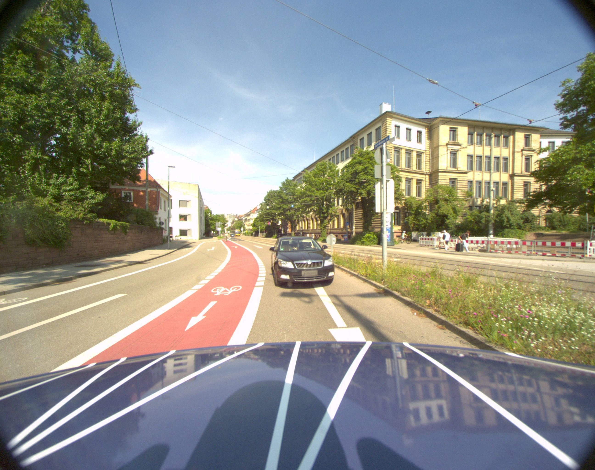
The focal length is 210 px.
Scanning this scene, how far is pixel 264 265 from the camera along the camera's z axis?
434 inches

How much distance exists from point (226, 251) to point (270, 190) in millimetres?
50754

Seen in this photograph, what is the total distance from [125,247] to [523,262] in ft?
89.6

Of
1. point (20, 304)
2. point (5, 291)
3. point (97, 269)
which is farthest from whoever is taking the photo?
point (97, 269)

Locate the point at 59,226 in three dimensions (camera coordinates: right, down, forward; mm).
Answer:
(-11704, -539, 10226)

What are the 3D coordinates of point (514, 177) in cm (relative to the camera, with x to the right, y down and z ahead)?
(3678, -1011, 3567)

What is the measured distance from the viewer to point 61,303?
548cm

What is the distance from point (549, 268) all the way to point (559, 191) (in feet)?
64.8

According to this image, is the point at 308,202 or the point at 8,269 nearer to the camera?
the point at 8,269

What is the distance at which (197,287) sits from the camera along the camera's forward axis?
6.85 metres

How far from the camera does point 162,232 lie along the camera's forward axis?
2841cm

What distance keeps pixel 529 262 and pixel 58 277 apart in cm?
2300

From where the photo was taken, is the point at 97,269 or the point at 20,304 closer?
the point at 20,304

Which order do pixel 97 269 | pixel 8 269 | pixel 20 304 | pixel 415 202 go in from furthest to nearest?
pixel 415 202
pixel 97 269
pixel 8 269
pixel 20 304

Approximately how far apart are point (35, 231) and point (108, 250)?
5.32m

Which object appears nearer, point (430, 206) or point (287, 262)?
point (287, 262)

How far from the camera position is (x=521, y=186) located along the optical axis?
3585 cm

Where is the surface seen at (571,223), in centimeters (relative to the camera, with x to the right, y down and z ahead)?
(4478, -224, 3430)

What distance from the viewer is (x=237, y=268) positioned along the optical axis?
10304 mm

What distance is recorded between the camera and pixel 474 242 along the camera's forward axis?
1788 centimetres

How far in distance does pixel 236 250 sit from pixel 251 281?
45.1 feet

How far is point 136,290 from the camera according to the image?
6.68m

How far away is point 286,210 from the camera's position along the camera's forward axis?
53.3m
